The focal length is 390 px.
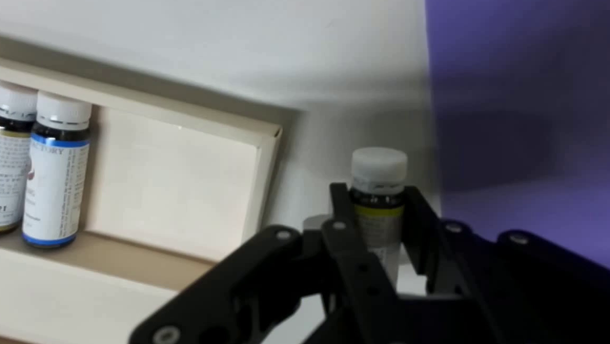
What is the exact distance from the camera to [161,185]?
0.20 m

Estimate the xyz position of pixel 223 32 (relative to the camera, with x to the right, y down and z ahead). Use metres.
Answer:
(-0.038, -0.065, 0.179)

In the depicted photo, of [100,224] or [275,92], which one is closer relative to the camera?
[275,92]

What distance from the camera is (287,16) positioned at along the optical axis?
175mm

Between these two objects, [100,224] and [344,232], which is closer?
[344,232]

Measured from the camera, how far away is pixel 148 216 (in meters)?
0.21

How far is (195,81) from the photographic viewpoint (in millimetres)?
187

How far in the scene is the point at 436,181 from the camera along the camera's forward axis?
0.19 metres

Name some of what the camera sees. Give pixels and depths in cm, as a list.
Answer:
- bottle (379, 172): 15.1 cm

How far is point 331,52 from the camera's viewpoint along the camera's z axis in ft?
0.58

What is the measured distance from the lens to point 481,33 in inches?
6.72

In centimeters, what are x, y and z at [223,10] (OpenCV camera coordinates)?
(-3.7, -7.4, 17.6)

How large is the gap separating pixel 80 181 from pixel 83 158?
0.041 ft

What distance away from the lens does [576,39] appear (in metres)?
0.17

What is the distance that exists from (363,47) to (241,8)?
0.06 metres

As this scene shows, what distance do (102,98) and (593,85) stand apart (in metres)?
0.22

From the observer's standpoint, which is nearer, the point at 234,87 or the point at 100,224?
the point at 234,87

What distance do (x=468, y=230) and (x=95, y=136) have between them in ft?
0.58
